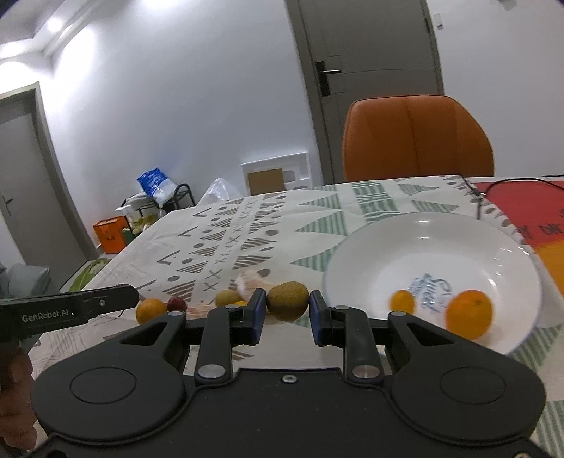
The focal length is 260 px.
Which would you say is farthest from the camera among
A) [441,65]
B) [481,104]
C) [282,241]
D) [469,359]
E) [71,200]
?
[71,200]

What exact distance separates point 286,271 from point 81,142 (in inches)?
105.58

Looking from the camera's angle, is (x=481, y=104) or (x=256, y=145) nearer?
(x=481, y=104)

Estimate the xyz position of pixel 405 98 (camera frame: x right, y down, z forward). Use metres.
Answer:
(0.361, -0.419, 0.691)

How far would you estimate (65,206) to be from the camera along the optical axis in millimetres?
1952

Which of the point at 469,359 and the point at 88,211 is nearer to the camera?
the point at 469,359

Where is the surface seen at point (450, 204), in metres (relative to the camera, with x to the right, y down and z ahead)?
(0.254, -0.045, 0.360)

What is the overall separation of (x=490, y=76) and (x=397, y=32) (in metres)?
0.716

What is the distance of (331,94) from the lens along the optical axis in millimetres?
1469

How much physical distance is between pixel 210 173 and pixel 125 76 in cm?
113.0

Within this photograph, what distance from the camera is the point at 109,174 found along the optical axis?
197.2 cm

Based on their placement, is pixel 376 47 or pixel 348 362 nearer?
pixel 348 362

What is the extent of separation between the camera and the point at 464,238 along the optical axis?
24.8 centimetres

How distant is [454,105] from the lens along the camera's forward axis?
0.623 metres

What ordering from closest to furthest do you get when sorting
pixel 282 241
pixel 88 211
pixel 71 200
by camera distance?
1. pixel 282 241
2. pixel 71 200
3. pixel 88 211

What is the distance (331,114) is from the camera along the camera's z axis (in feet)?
5.029

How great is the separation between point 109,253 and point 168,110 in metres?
1.627

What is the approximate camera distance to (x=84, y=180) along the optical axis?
2049 millimetres

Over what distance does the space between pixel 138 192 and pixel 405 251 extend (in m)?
2.309

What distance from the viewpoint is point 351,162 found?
653 millimetres

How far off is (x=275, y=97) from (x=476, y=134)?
1.275 m

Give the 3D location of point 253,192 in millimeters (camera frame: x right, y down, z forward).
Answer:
(-251, -279, 1807)

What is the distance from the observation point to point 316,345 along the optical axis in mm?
210
